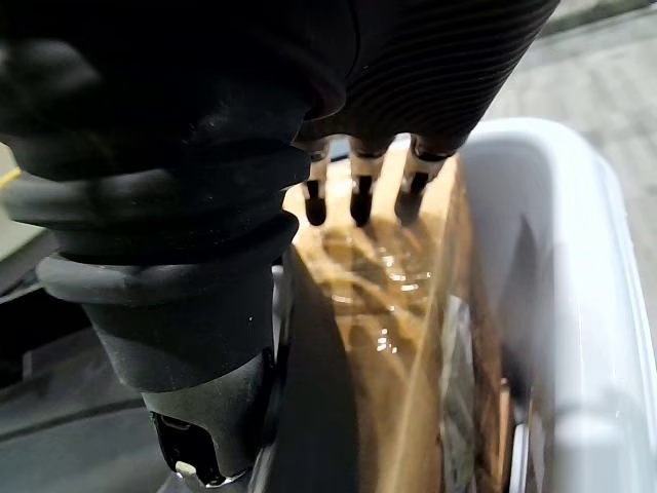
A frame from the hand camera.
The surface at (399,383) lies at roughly 11.0 centimeters from the camera.
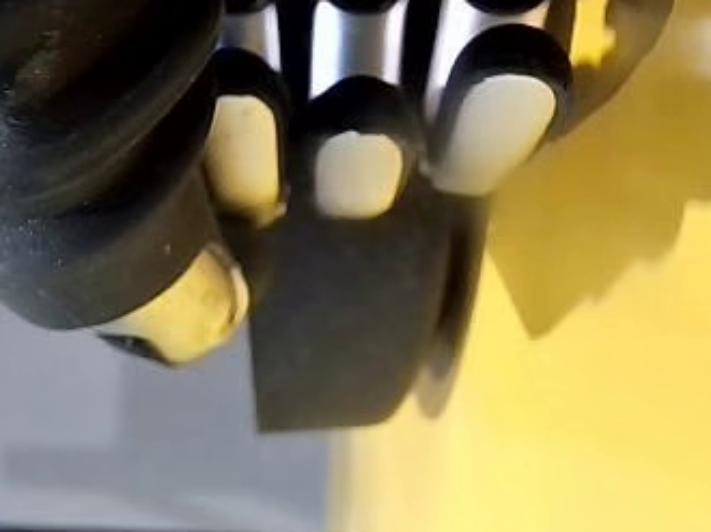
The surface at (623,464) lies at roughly 11.3 centimeters from the camera.
